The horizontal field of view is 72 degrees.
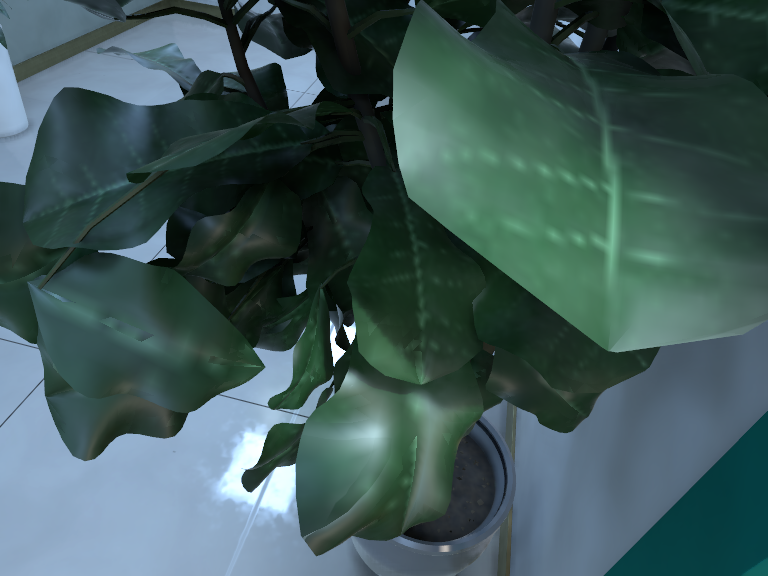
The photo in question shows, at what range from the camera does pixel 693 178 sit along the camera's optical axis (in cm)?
25.3

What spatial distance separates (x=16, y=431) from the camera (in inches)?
65.67

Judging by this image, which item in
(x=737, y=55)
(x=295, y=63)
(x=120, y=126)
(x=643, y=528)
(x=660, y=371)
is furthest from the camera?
(x=295, y=63)

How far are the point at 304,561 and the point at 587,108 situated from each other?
1501 mm

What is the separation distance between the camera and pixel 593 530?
0.915m

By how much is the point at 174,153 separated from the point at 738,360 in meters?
0.632

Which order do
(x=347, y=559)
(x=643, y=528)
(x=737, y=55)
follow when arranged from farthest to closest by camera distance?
(x=347, y=559)
(x=643, y=528)
(x=737, y=55)

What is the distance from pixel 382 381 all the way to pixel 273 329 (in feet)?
1.174

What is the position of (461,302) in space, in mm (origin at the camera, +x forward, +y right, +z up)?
(447, 65, -12)

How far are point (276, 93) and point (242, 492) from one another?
119.8 centimetres

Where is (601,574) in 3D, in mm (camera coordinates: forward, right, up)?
(843, 346, -456)

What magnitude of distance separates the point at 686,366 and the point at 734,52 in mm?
500

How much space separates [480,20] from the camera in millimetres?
504

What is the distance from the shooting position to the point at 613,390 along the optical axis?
969 mm

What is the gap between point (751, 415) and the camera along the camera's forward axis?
0.563 m

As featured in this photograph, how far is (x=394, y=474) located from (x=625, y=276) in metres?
0.322

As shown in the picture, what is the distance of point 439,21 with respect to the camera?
23.7 cm

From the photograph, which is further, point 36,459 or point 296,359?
point 36,459

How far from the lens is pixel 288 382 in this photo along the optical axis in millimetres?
1914

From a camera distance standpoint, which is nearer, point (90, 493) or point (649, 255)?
point (649, 255)

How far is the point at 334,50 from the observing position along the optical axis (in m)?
0.555

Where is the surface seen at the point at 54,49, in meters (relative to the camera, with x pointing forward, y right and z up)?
(3.716, -2.312, 1.673)
